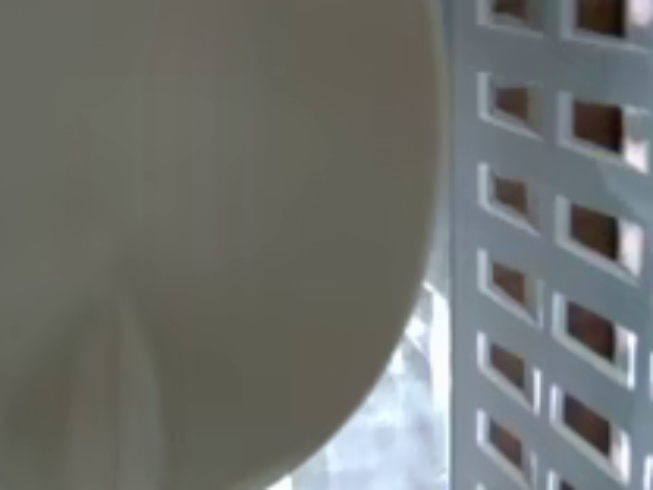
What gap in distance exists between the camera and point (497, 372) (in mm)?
168

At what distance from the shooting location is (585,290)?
14.1cm

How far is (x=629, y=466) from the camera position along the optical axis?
0.138 metres

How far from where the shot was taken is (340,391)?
87 mm

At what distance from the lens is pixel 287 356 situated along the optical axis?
8.4cm

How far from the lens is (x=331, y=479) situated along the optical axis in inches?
7.04

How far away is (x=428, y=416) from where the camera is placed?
181 mm

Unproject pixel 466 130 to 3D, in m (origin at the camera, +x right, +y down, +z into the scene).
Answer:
(0.020, -0.017, 0.163)

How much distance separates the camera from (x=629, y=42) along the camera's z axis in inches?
4.94

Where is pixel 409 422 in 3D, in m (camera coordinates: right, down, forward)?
(0.013, 0.030, 0.180)

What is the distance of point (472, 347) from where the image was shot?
172mm
